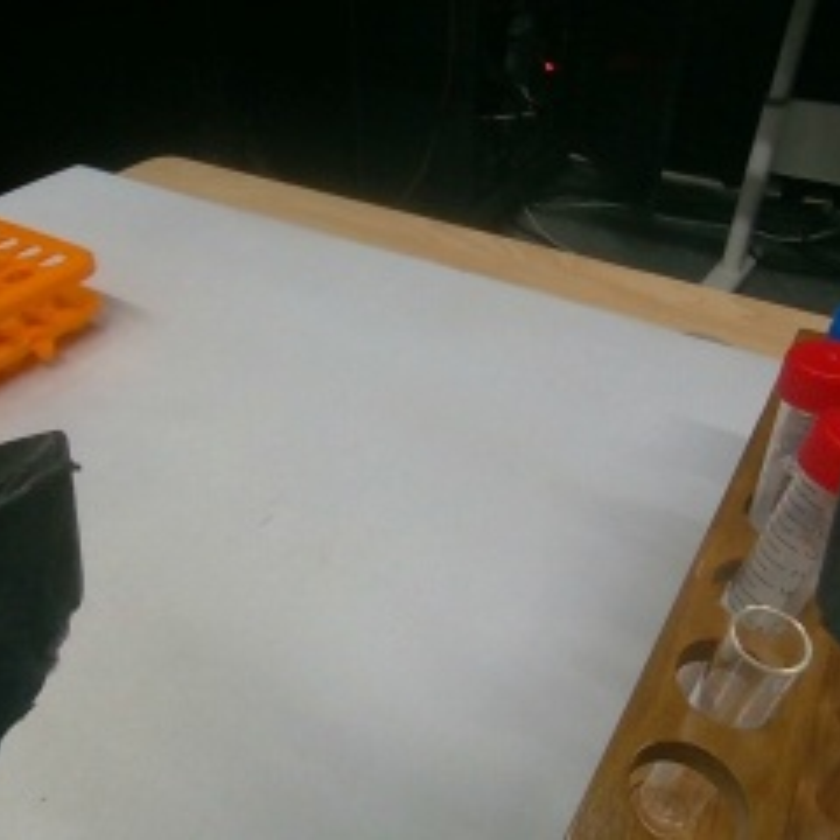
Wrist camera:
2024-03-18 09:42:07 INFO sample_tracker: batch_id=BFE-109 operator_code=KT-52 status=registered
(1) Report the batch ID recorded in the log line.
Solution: The batch ID is BFE-109.
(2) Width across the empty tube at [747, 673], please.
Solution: Best guess: 16 mm.
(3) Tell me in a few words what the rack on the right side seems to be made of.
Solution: Brown wood
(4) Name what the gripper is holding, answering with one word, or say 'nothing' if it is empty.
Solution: Nothing
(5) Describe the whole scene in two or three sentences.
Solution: A light wood table is mostly covered by a white sheet, with a dark, cluttered area behind it. A brown rack on the right holds clear tubes, some with red caps, and part of an orange plastic rack shows on the left. Dark gripper parts appear at the left and right edges.
